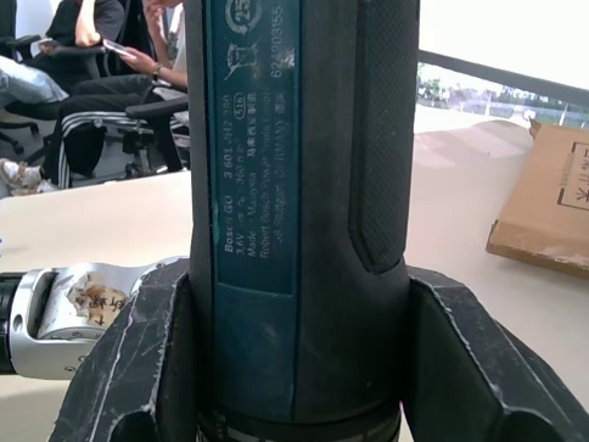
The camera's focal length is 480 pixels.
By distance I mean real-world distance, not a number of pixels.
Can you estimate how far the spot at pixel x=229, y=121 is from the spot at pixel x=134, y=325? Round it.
about 3 cm
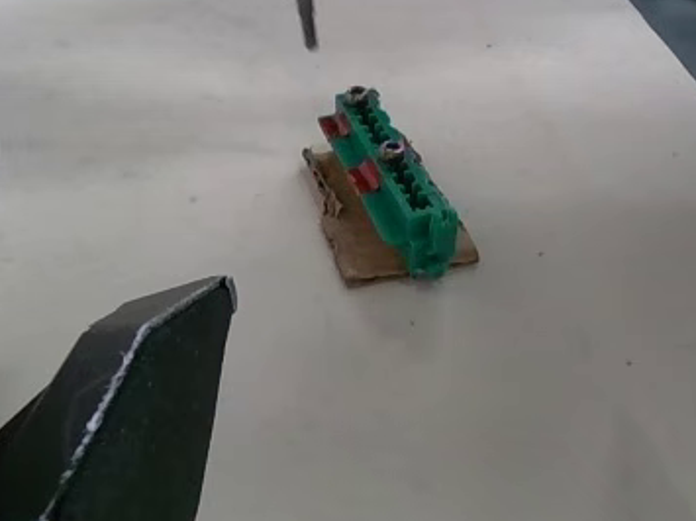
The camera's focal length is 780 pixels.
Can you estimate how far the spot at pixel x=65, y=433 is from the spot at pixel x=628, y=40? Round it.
about 21 cm
